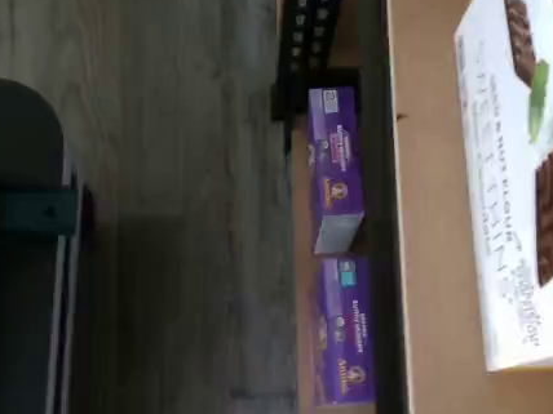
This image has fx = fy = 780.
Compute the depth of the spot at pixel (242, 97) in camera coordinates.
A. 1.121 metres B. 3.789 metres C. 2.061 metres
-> A.
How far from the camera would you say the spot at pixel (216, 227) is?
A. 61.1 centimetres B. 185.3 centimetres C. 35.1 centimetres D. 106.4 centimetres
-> D.
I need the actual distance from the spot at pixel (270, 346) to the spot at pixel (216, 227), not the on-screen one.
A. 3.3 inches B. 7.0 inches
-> B.
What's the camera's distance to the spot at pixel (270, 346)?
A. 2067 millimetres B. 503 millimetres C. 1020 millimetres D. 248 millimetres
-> C.
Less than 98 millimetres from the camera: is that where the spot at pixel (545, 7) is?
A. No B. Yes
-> A.
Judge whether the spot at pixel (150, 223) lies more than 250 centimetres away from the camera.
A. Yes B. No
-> B.
